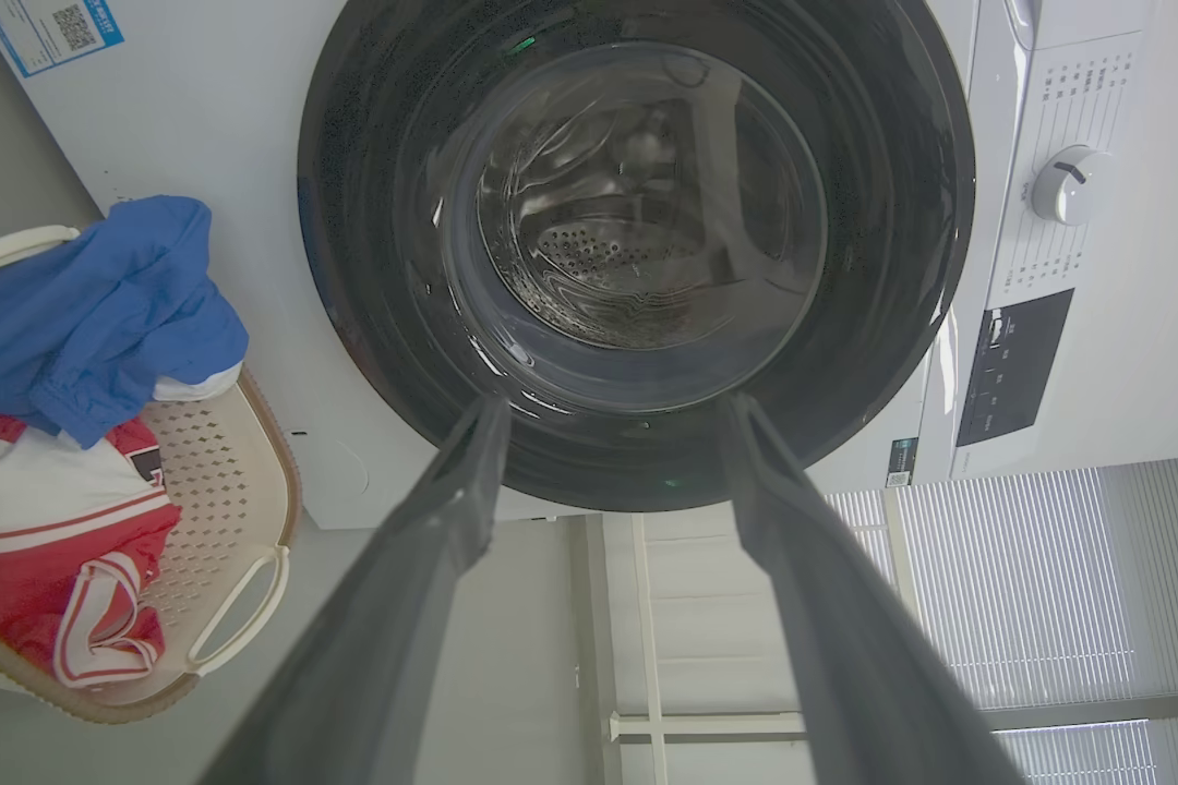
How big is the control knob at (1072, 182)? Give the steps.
Actual span ≈ 5.6 cm
Endpoints: (1061, 222), (1083, 146)
Span in pixels = √((1083 - 1061)² + (222 - 146)²) = 79 px
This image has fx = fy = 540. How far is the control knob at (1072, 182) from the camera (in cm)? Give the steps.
Depth = focal length × actual span / span in pixels = 540 × 5.6 / 79 = 38.3 cm
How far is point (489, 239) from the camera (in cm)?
47.2
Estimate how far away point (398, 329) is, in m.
0.453
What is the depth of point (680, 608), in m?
1.961
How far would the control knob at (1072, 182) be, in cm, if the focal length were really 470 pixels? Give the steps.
Depth = focal length × actual span / span in pixels = 470 × 5.6 / 79 = 33.3 cm
